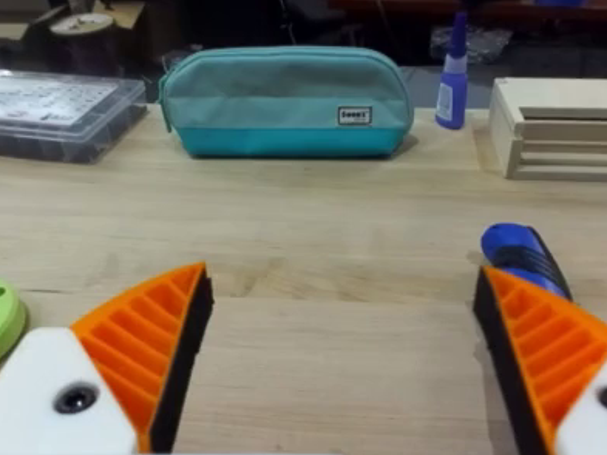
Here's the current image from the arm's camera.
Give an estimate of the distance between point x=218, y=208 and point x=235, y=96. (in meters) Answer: About 0.123 m.
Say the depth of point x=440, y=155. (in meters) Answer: 0.559 m.
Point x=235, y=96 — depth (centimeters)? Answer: Approximately 55.3 cm.
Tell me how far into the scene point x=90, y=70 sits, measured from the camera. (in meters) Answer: 2.883 m or so.
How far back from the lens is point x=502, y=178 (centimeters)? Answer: Somewhere near 52.0 cm.
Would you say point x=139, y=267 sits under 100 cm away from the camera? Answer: Yes.
